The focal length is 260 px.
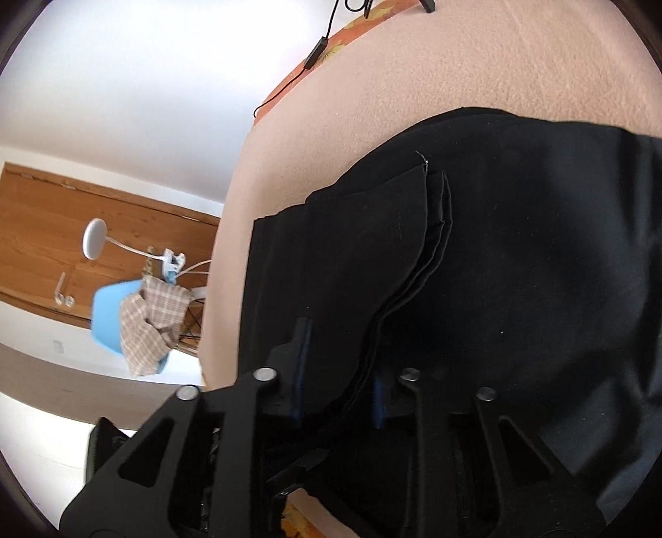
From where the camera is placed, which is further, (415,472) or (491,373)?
(491,373)

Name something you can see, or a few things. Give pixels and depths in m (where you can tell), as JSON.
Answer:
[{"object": "black pants", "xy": [517, 248], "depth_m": 0.086}, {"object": "chair", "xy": [112, 306]}]

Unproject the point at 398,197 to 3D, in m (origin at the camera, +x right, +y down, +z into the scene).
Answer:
(0.035, -0.034, 0.129)

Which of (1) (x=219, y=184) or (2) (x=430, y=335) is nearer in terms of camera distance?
(2) (x=430, y=335)

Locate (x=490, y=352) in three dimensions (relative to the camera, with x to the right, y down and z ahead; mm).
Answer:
(66, 38, 86)

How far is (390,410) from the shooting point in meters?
0.064

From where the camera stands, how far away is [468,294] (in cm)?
9.8

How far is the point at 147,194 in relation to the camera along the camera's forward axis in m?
1.260

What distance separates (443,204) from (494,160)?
35 mm

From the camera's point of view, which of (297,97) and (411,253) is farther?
(297,97)

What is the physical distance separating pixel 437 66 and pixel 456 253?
0.142 metres

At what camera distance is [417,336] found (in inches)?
4.43

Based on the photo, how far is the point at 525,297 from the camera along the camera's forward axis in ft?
0.263

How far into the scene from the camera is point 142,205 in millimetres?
1236

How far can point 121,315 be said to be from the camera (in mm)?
605

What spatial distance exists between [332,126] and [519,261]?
0.203 meters

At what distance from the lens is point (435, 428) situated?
0.168 ft

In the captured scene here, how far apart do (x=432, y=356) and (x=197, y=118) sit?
80.7 cm
